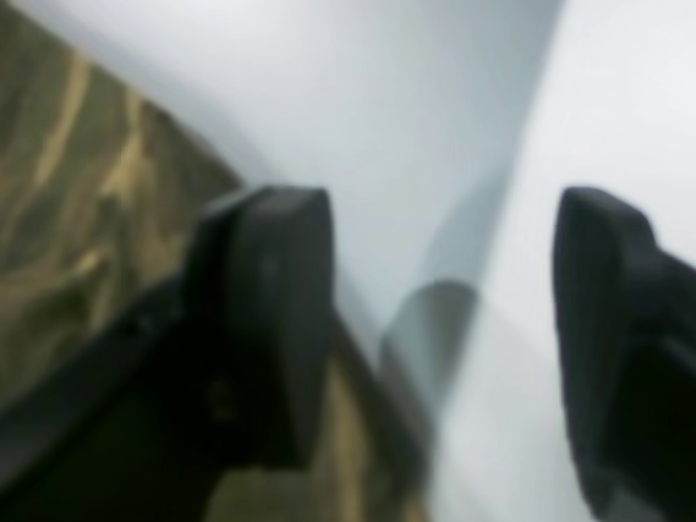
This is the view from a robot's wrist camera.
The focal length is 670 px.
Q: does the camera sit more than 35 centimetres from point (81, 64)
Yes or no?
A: no
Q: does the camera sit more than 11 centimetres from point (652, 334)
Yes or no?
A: no
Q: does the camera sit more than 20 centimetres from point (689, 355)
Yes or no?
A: no
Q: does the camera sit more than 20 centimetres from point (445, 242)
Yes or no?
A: no
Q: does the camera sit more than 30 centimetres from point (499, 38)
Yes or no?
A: no
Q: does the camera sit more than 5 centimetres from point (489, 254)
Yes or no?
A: yes
